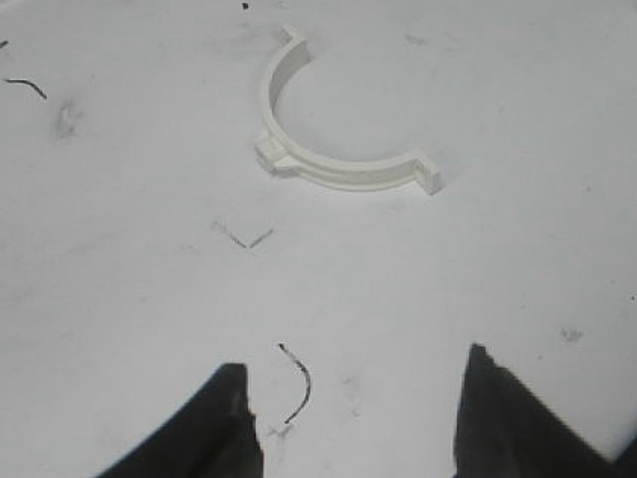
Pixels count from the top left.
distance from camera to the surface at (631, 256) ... 39.4 cm
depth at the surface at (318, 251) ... 40.8 cm
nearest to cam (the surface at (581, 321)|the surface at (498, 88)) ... the surface at (581, 321)
